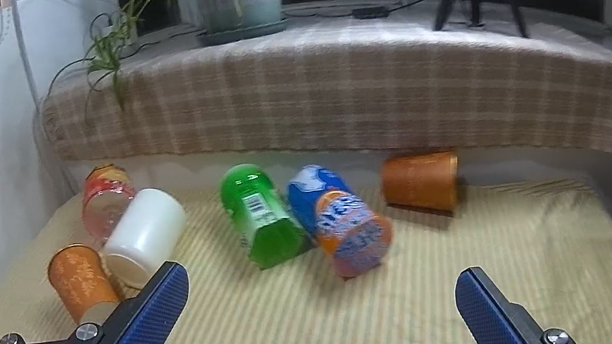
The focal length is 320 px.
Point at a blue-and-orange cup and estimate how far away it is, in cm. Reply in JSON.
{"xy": [343, 221], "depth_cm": 28.4}
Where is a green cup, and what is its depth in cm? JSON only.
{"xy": [265, 221], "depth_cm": 30.1}
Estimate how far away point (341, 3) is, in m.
1.026
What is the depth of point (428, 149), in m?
0.375
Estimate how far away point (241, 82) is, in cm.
36.8
